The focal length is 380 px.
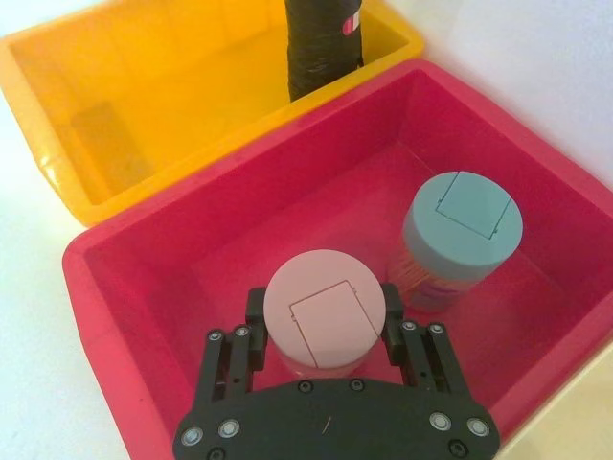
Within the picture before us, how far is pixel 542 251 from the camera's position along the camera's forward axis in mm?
225

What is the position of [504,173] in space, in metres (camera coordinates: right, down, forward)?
(0.116, -0.033, 0.221)

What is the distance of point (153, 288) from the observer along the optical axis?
0.23 meters

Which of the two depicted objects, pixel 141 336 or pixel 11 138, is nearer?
pixel 141 336

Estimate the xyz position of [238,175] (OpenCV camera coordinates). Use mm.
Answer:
(-38, -30, 208)

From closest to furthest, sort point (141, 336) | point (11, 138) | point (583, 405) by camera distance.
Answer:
point (141, 336)
point (583, 405)
point (11, 138)

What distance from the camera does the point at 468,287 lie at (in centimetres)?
18.5

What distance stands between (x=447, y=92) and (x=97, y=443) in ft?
0.94

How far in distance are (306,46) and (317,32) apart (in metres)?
0.01

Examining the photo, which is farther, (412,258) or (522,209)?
(522,209)

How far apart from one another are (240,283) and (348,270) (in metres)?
0.10

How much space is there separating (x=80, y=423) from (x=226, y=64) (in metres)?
0.29

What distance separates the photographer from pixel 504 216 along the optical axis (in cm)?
16.6

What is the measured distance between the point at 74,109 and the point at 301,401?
0.31 m

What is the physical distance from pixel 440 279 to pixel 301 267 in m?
0.07

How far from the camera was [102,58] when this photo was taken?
28.9 cm

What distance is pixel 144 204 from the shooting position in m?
0.19

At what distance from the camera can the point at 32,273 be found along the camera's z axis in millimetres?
249

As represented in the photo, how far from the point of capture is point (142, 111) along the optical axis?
0.31 meters

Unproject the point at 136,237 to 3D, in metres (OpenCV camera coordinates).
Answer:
(-0.089, 0.004, 0.194)

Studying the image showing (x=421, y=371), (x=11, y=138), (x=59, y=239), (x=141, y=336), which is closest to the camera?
(x=421, y=371)

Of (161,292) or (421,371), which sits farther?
(161,292)

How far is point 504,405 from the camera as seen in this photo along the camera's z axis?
14.2 cm
